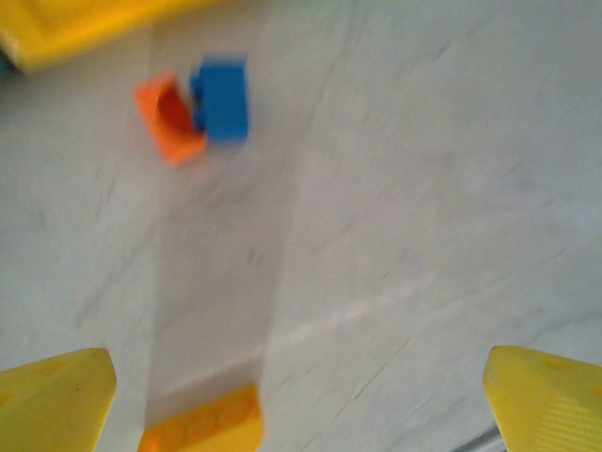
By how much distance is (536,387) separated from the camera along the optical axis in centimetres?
7.5

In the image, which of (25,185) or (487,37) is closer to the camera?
(25,185)

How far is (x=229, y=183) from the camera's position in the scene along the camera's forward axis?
0.193m

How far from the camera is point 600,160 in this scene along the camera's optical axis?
0.780 feet

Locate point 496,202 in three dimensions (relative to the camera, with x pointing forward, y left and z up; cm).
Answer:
(22.5, -12.3, 1.5)

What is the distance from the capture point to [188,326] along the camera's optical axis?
0.642ft

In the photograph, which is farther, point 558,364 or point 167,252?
point 167,252

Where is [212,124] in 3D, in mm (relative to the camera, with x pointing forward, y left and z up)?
(159, 36, 44)

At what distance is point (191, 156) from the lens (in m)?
0.188

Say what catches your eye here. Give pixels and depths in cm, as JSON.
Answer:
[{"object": "blue brick", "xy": [221, 99], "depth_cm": 15.9}, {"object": "orange brick", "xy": [169, 118], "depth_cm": 15.7}]

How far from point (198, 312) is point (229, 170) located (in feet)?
0.251

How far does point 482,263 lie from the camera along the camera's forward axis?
227mm

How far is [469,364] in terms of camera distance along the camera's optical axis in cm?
23.2

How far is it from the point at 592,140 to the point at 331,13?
0.608 feet

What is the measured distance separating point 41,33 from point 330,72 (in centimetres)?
13.0

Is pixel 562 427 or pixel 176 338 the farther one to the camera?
pixel 176 338

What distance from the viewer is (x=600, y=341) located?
0.822 feet

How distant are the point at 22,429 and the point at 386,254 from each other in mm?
182
